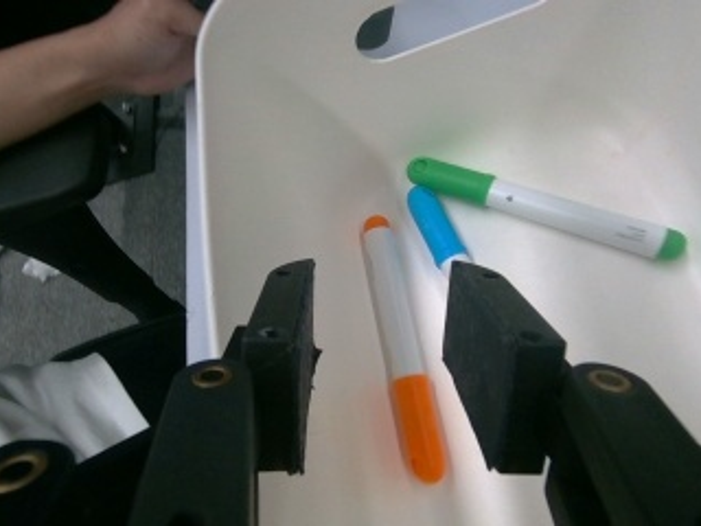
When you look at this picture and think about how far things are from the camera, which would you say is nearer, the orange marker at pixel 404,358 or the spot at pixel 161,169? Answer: The orange marker at pixel 404,358
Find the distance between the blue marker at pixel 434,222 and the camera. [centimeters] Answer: 24.8 centimeters
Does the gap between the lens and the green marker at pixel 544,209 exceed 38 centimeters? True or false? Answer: False
